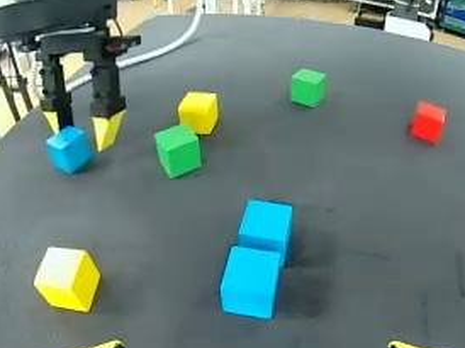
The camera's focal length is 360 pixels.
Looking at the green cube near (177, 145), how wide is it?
about 3.7cm
